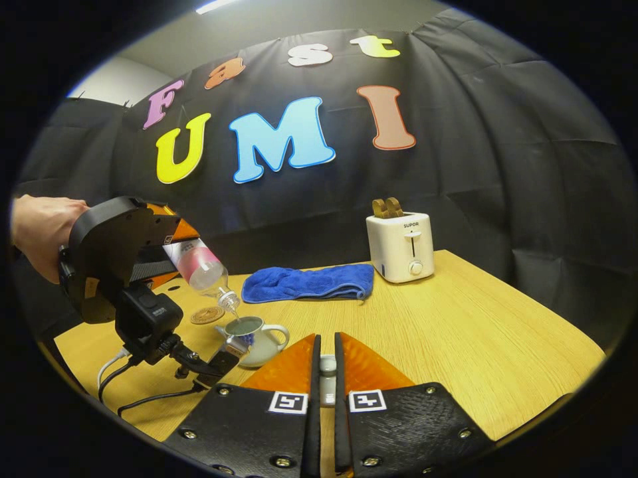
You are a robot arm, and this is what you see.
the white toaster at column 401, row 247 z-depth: 417 millimetres.
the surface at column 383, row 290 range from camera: 423 millimetres.
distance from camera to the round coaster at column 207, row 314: 420 millimetres.
